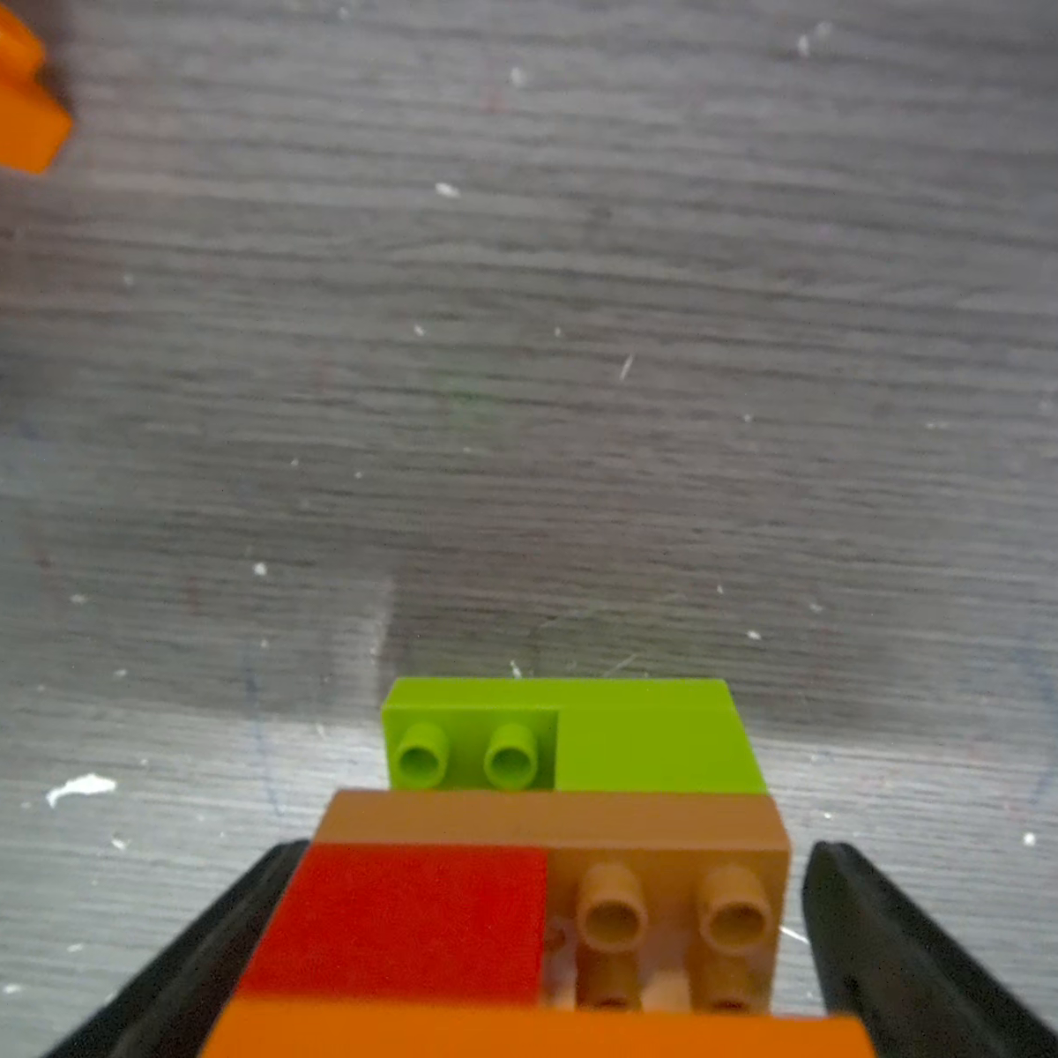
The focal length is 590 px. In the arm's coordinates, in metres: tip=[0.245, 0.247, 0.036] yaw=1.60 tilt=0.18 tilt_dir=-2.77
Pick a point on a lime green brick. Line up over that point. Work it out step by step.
Lime green brick: at (560, 733)
Spot straight below the gripper: (593, 771)
Offset right in the image ≈ -0.004 m
Offset up in the image ≈ 0.022 m
Image right, in the arm's axes = (cos(yaw), sin(yaw)) = (cos(1.60), sin(1.60)) = (-0.029, 1.000)
Image up, in the arm's axes = (-sin(yaw), cos(yaw)) = (-1.000, -0.029)
Move = offset right · image right + offset up · image up = -0.004 · (-0.029, 1.000) + 0.022 · (-1.000, -0.029) = (-0.022, -0.005) m
Target = tip + move = (0.245, 0.247) + (-0.022, -0.005) = (0.223, 0.242) m
Length of the move = √((-0.022)² + (-0.005)²) = 0.023 m
Lined up before the move (within 0.02 m)? 0.023 ≥ 0.02, so no
